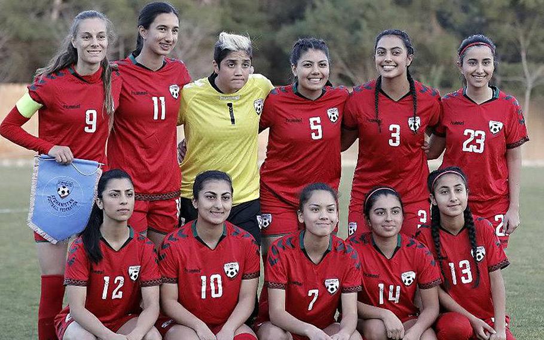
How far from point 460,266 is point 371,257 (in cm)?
50

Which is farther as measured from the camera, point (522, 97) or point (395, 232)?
point (522, 97)

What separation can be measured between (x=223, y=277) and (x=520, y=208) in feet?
55.3

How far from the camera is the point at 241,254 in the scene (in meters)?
8.95

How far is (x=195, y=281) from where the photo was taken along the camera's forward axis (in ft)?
28.9

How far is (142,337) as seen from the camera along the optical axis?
8399 millimetres

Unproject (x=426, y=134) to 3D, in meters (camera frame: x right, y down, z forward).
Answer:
(0.94, -0.22, 10.03)

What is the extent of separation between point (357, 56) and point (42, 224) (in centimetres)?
4959

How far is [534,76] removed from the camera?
5602 centimetres

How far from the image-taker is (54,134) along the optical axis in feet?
29.7

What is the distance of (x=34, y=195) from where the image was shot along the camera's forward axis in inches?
360

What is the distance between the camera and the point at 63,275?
9128 millimetres

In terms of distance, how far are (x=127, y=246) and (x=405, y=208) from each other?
1811mm

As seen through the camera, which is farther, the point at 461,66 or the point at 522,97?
the point at 522,97

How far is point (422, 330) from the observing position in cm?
876

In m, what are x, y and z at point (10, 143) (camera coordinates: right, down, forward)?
(-7.74, -0.79, 49.02)

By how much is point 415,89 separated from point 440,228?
0.88m

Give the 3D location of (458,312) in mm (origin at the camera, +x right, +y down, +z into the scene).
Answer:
(1007, 768, 8924)

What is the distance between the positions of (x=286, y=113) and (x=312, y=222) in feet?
3.74

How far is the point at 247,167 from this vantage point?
963 cm

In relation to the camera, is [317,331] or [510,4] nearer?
[317,331]
